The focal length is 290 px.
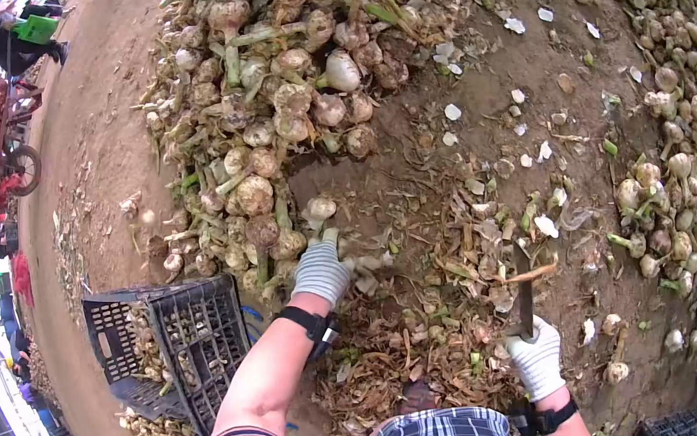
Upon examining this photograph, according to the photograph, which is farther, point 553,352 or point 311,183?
point 311,183

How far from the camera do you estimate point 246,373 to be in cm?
29.2

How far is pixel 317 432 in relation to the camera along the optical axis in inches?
21.21

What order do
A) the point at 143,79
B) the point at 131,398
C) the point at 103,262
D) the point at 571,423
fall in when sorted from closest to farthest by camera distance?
the point at 571,423
the point at 131,398
the point at 143,79
the point at 103,262

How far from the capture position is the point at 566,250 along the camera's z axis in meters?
0.402

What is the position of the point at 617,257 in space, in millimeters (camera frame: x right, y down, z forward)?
(509, 67, 372)

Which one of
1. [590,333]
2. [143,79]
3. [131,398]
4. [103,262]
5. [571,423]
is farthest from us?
[103,262]

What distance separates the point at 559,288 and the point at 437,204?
27.3 cm

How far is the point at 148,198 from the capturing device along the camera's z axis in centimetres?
70.3

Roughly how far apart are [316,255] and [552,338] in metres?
0.367

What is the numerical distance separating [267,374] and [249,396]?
3.4cm

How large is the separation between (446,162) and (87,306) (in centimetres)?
89.9

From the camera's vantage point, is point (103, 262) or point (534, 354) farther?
point (103, 262)

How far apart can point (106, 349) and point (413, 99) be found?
3.169ft

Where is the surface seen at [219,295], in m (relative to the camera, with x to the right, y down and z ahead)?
(-0.266, 0.157, 0.547)

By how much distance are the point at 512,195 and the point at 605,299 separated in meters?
0.287

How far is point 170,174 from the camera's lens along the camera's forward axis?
26.07 inches

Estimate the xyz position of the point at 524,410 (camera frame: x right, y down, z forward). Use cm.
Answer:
(24.0, 25.7, 27.8)

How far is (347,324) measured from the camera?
51.1 cm

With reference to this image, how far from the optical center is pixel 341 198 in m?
0.513

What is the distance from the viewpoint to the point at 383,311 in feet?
1.617

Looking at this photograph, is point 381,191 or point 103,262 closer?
point 381,191

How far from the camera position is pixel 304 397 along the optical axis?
553mm
